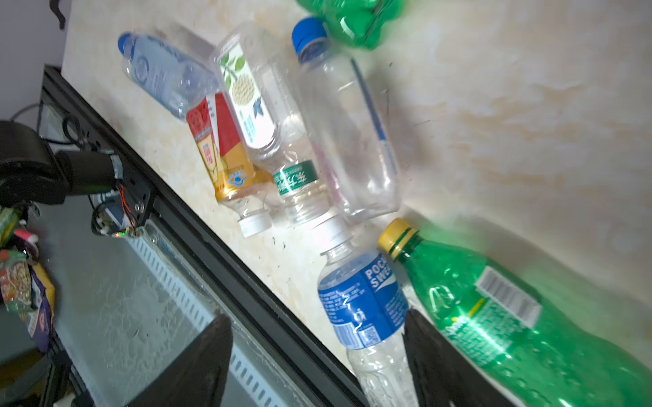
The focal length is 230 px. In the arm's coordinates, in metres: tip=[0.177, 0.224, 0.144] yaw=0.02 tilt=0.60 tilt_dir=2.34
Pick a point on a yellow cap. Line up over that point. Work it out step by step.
Yellow cap: at (392, 240)
Spot straight below the gripper: (363, 259)
Error right in the image ≈ 0.019 m
Error up in the image ≈ 0.012 m
Image right, in the arm's axes = (cos(yaw), sin(yaw)) = (cos(0.02), sin(0.02)) = (1.000, 0.020)
Image up, in the arm's axes = (-sin(yaw), cos(yaw)) = (-0.020, 1.000)
Move = error right * image right + error up * image up = 0.019 * (1.000, 0.020) + 0.012 * (-0.020, 1.000) = (0.019, 0.012) m
Target = tip + move = (0.177, 0.224) + (0.019, 0.012) = (0.196, 0.236) m
Length of the move = sqrt(0.019^2 + 0.012^2) = 0.022 m
Lined up before moving (within 0.02 m)? 0.022 >= 0.02, so no
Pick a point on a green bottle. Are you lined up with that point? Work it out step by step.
Green bottle: at (555, 365)
Spot straight below the gripper: (363, 259)
Error right in the image ≈ 0.104 m
Error up in the image ≈ -0.035 m
Image right, in the arm's axes = (cos(yaw), sin(yaw)) = (cos(0.02), sin(0.02)) = (1.000, 0.020)
Image up, in the arm's axes = (-sin(yaw), cos(yaw)) = (-0.020, 1.000)
Move = error right * image right + error up * image up = 0.104 * (1.000, 0.020) + (-0.035) * (-0.020, 1.000) = (0.105, -0.033) m
Target = tip + move = (0.177, 0.224) + (0.105, -0.033) = (0.282, 0.191) m
Length of the move = sqrt(0.105^2 + (-0.033)^2) = 0.110 m
Lined up (within 0.02 m)? 0.110 >= 0.02, so no
